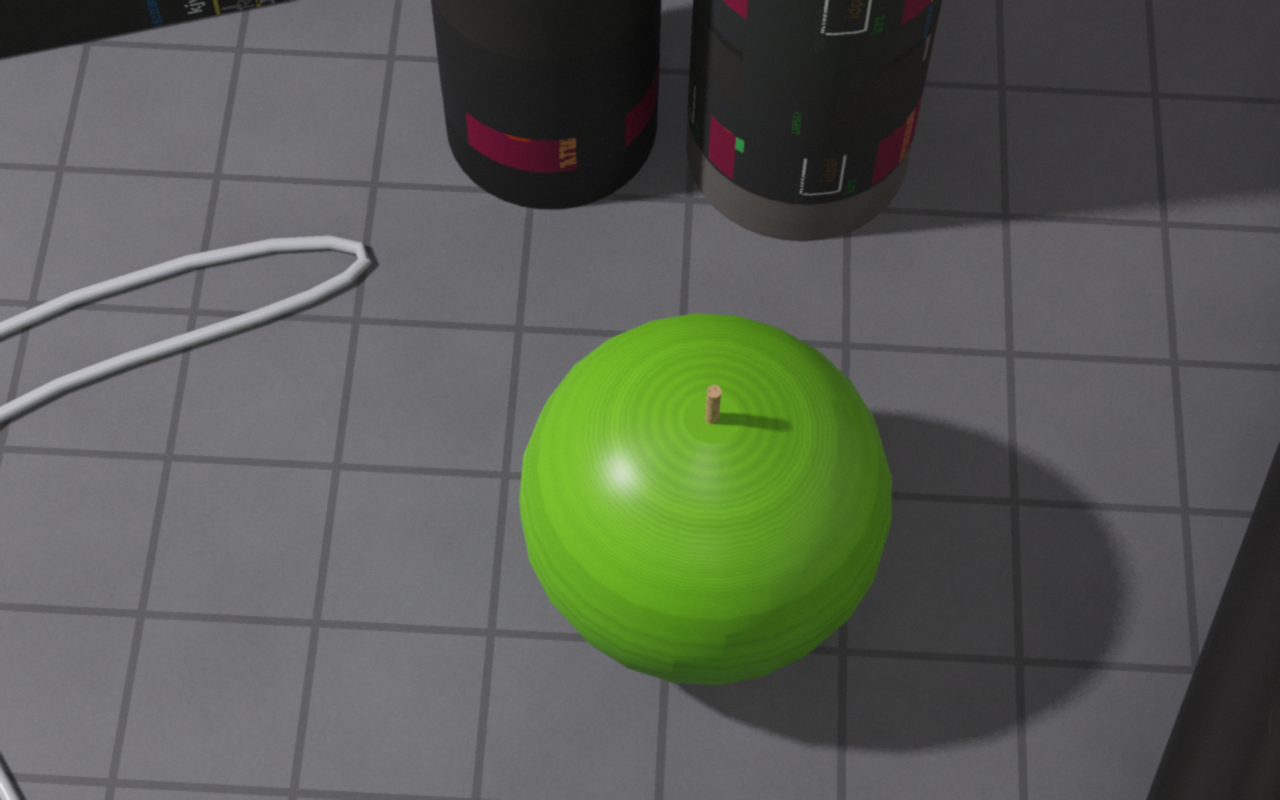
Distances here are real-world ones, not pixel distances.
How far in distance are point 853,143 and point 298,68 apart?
0.137m

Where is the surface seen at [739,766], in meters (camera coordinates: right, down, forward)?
(0.020, 0.072, 0.431)

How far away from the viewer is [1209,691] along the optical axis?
417mm

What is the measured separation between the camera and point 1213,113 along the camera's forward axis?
507 mm

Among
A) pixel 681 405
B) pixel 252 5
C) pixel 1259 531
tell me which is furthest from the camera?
pixel 252 5

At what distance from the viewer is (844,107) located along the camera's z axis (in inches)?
17.54

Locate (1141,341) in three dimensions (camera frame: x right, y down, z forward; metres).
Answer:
(0.109, -0.013, 0.478)

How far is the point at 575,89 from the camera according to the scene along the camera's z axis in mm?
454

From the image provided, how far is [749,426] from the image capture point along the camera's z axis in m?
0.393

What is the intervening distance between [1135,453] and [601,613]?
5.20 inches

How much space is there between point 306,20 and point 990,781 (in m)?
0.237

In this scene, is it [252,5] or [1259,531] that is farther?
[252,5]

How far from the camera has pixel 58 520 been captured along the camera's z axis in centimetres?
45.5

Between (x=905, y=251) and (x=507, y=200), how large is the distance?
9.0cm

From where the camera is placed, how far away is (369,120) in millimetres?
504

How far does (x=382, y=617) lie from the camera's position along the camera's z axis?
44.6cm

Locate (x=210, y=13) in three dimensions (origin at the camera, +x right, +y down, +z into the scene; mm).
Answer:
(-101, -91, 516)

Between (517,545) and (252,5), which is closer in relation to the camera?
(517,545)

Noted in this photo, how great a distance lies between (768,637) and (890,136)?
12.2 cm

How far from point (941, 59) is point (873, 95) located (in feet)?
0.244

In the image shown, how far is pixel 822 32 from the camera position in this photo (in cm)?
42.3

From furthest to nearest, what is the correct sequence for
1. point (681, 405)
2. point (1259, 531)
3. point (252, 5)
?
point (252, 5), point (1259, 531), point (681, 405)
